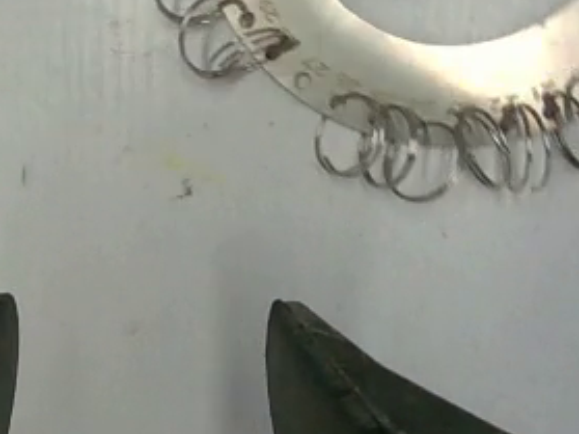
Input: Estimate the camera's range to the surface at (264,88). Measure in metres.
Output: About 0.232 metres.
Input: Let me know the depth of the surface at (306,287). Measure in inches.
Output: About 9.5 inches.
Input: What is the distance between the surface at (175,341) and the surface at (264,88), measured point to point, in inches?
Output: About 3.2 inches.
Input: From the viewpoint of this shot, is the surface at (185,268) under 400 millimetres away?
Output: Yes.
